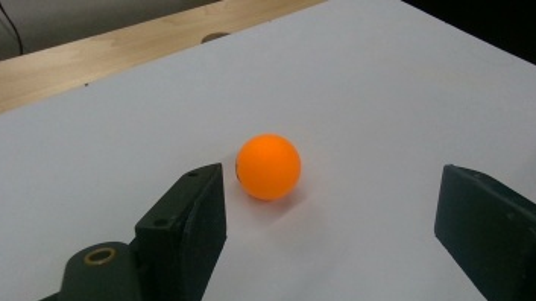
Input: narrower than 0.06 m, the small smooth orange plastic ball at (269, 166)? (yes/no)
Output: Yes
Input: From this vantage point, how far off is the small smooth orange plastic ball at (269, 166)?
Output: 19.1 cm
